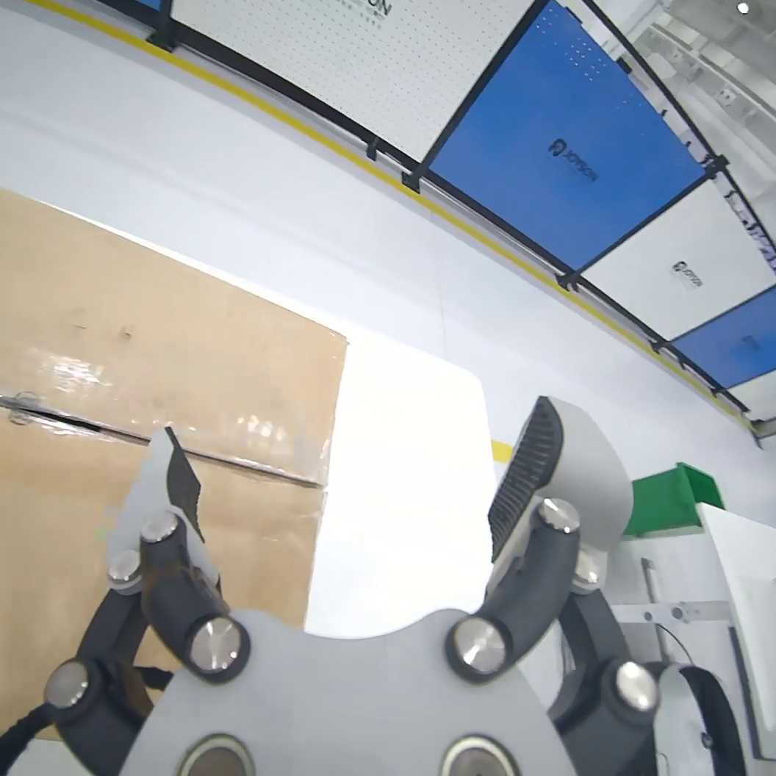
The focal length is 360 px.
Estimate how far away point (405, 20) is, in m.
1.529
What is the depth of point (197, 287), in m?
0.229
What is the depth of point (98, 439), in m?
0.168
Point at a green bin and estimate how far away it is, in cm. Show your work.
Pixel: (668, 497)
Edge pixels: (666, 471), (675, 528)
Size in pixels = √((675 - 666)² + (528 - 471)²) = 58 px
Actual size ≈ 21.3 cm
Depth = focal length × actual size / size in pixels = 360 × 21.3 / 58 = 132.2 cm
